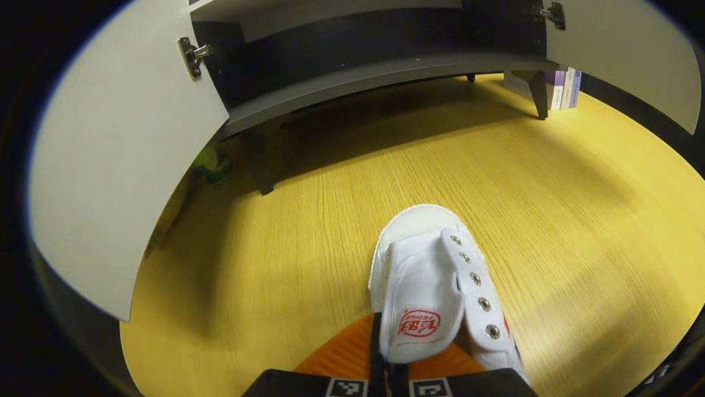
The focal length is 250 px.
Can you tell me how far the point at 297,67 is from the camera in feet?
1.256

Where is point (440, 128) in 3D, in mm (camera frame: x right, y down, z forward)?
(128, -120, 329)

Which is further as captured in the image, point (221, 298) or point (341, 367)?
point (221, 298)

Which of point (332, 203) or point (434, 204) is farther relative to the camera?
point (332, 203)

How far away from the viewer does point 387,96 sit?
0.453 m

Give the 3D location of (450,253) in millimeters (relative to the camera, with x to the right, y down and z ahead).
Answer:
(60, 39, 138)

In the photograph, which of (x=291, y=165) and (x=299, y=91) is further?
(x=291, y=165)

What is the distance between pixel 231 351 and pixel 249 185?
0.866ft

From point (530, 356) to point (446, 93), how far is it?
1.606ft

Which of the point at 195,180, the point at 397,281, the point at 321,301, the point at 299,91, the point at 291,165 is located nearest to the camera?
the point at 397,281

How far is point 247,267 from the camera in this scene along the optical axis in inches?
9.34

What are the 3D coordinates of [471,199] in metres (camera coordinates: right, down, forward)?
(0.121, 0.001, 0.226)

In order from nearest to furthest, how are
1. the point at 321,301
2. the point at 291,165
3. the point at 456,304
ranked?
the point at 456,304
the point at 321,301
the point at 291,165

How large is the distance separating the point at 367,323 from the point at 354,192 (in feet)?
0.586

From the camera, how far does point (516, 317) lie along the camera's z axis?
0.433 feet

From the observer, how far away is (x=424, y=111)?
375 millimetres

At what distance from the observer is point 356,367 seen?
7.9cm

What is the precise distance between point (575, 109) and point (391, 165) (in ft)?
1.382

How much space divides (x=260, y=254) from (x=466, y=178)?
0.808 feet

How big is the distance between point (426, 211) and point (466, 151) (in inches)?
5.34

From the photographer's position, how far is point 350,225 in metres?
0.243

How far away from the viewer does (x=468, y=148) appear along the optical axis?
0.282m

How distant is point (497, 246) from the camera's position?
0.593 feet
